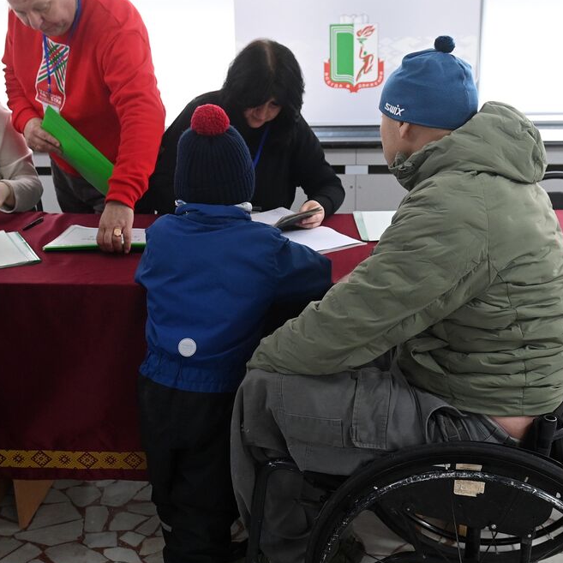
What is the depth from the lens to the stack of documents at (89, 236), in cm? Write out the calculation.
Edge pixels: (42, 247), (145, 243)
Real span across the line of sight ≈ 25.6 cm
Span in the image = √((145 − 42)² + (247 − 243)²) = 103 px
Focal length ≈ 810 px
Depth = focal length × real span ÷ span in the image = 810 × 25.6 ÷ 103 = 201.3 cm
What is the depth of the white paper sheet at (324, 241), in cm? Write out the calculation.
Edge pixels: (282, 233), (365, 243)
Real span across the line of sight ≈ 20.6 cm
Span in the image = √((365 − 282)² + (243 − 233)²) = 84 px
Depth = focal length × real span ÷ span in the image = 810 × 20.6 ÷ 84 = 198.6 cm
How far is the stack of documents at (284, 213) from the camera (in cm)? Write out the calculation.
Edge pixels: (251, 217), (323, 219)
Real span across the line of sight ≈ 18.7 cm
Span in the image = √((323 − 251)² + (219 − 217)²) = 72 px
Depth = focal length × real span ÷ span in the image = 810 × 18.7 ÷ 72 = 210.4 cm
